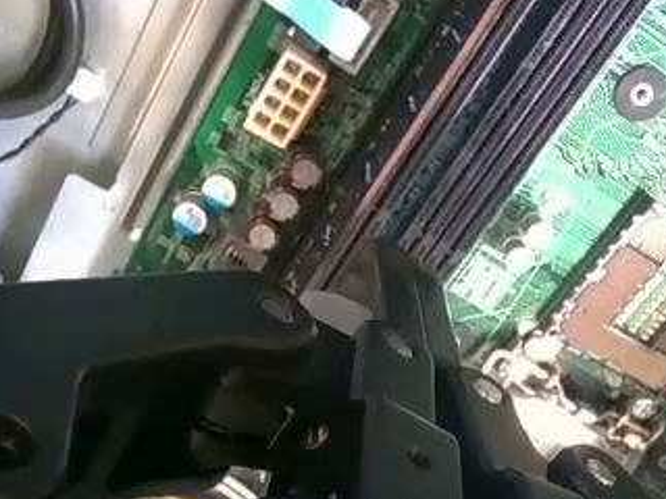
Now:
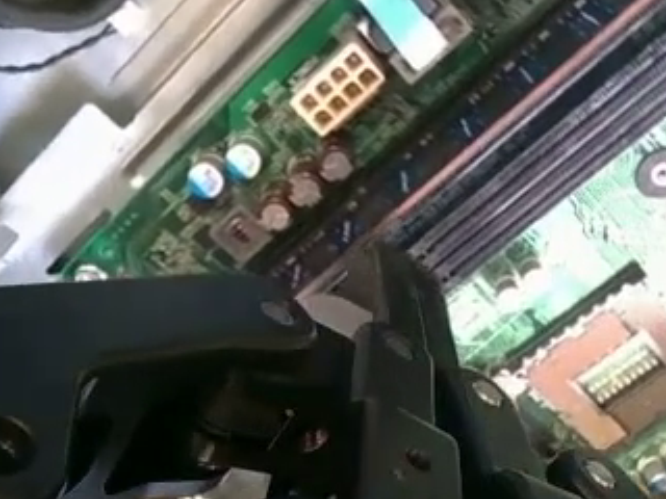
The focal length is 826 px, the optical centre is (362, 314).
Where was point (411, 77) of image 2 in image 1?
[352, 68]
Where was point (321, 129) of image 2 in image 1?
[281, 142]
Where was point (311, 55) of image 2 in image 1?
[256, 73]
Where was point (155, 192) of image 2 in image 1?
[151, 240]
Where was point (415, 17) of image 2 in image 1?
[332, 10]
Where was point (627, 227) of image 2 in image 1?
[621, 157]
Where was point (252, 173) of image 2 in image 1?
[231, 201]
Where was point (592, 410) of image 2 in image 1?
[638, 350]
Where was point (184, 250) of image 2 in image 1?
hidden
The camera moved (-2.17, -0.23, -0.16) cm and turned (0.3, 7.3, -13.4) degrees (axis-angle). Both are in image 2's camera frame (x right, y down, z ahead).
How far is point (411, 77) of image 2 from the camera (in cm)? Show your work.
Same point in image 1: (352, 68)
Lens distortion: small
Corrected for the turn = (352, 68) rotated by (-0.3, -7.3, 13.4) degrees = (304, 64)
Shift in x = 304 - 411 = -107 px
Pixels from centre = 304 - 362 = -58 px
Depth = (focal length × move right - pixels from centre × move ahead) / shift = (826 × (-2.17) - (-58) × (-0.16)) / (-107) = (-1792.42 - 9.28) / (-107) = -1801.7 / (-107) = 16.8 cm
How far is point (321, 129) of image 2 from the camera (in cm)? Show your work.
Same point in image 1: (281, 142)
Lens distortion: small
Corrected for the turn = (281, 142) rotated by (-0.3, -7.3, 13.4) degrees = (217, 117)
Shift in x = 217 - 321 = -104 px
Pixels from centre = 217 - 362 = -145 px
Depth = (focal length × move right - pixels from centre × move ahead) / shift = (826 × (-2.17) - (-145) × (-0.16)) / (-104) = (-1792.42 - 23.2) / (-104) = -1815.62 / (-104) = 17.5 cm
